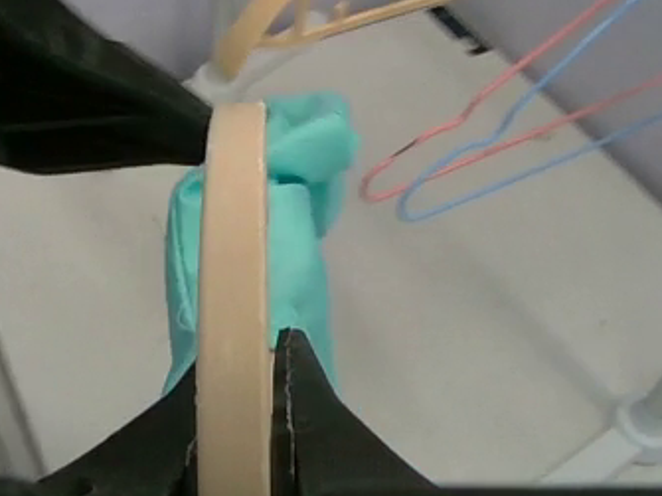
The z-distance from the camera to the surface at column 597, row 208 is 89.6 cm.
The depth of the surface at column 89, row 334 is 72.5 cm.
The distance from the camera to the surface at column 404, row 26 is 107.3 cm.
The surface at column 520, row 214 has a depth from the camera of 87.8 cm.
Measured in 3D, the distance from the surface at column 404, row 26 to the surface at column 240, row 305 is 104.7 cm.
